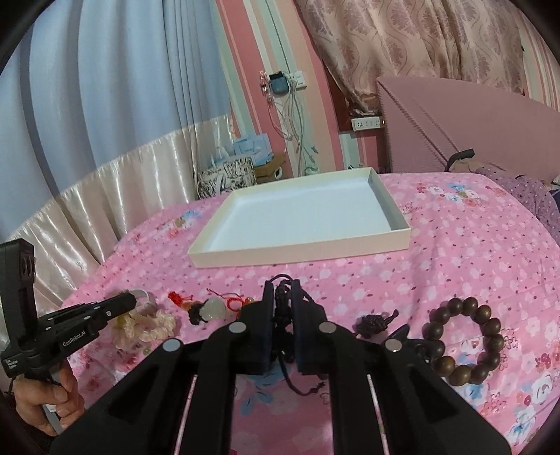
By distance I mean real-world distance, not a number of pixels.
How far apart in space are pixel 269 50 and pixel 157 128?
698mm

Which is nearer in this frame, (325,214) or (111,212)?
(325,214)

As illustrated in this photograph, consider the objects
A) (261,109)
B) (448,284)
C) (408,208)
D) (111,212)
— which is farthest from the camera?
(261,109)

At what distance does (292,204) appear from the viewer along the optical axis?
1.435ft

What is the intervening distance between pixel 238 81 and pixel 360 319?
1189mm

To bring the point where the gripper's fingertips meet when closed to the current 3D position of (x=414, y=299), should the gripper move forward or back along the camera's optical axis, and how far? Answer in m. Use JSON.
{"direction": "forward", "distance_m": 0.058}

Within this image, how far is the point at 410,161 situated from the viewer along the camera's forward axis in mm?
821

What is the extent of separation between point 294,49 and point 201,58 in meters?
0.46

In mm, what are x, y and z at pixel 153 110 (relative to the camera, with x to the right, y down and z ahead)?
(-427, -402, 554)

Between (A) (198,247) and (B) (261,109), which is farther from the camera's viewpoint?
(B) (261,109)

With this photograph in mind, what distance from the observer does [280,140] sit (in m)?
1.08

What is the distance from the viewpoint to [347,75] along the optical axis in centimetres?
76.7

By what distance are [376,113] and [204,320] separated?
1079 millimetres

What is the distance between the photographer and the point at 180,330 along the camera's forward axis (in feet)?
0.75

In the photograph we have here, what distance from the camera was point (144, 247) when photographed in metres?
0.43

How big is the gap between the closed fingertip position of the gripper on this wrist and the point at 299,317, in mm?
47

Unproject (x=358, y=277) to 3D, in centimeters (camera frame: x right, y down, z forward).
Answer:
(9.3, 5.6, 24.0)

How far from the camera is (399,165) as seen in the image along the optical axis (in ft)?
2.78

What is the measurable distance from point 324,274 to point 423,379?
21.9 cm

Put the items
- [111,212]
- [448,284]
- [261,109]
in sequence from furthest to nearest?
[261,109] → [111,212] → [448,284]

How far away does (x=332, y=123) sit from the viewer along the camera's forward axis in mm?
963

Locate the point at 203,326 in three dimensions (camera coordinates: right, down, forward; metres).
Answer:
(-0.092, 0.116, 0.230)

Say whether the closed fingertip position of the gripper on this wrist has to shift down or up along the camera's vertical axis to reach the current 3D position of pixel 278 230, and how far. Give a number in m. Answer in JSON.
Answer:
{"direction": "up", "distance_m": 0.036}

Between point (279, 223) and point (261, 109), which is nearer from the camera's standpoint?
point (279, 223)

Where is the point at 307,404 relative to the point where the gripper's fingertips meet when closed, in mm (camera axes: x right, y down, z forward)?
(21, 106, 4)

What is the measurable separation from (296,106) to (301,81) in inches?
5.59

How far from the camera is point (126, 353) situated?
200 mm
